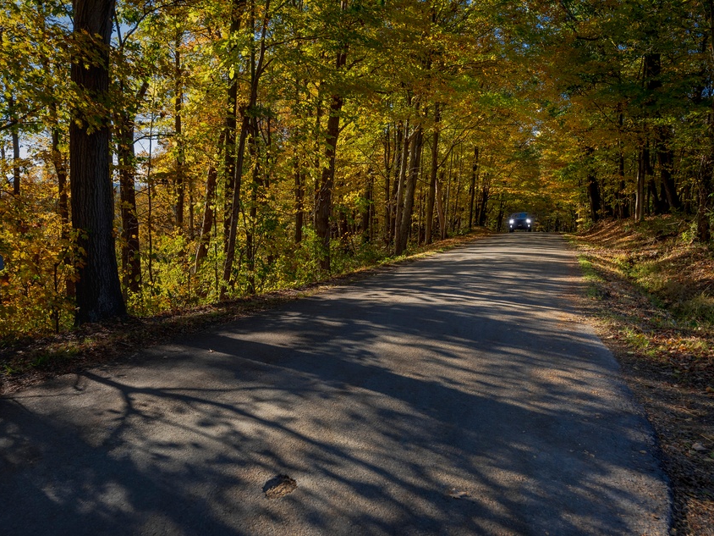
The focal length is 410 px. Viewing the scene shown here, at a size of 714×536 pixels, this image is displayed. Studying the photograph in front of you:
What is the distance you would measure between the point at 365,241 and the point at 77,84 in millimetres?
17395

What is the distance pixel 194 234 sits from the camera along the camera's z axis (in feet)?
52.0

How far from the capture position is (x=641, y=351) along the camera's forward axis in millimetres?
5313

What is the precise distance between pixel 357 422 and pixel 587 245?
2058cm

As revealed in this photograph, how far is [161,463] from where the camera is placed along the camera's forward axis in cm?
289

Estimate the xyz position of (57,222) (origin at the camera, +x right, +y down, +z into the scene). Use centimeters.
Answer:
(-637, -97, 856)

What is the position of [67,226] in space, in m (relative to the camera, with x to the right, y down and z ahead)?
(-5.47, -0.78, 7.58)

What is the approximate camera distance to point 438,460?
298cm

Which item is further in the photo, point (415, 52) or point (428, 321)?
point (415, 52)

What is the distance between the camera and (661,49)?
12.2 metres

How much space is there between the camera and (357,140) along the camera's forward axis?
1774 cm

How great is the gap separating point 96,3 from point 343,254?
37.1ft

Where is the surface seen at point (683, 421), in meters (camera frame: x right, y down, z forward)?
(2.82, 1.32, 3.65)

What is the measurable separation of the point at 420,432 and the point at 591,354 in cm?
306

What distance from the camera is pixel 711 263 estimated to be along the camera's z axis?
35.3 ft

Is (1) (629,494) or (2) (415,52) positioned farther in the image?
(2) (415,52)

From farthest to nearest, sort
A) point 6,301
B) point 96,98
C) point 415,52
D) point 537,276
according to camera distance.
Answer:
point 415,52
point 537,276
point 6,301
point 96,98

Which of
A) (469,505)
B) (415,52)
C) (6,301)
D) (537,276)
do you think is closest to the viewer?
(469,505)

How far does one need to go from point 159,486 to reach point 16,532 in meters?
0.74

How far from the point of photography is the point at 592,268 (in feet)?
40.7

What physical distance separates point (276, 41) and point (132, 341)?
21.4 ft

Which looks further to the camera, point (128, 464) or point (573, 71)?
point (573, 71)

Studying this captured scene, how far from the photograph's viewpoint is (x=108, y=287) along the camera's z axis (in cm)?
628
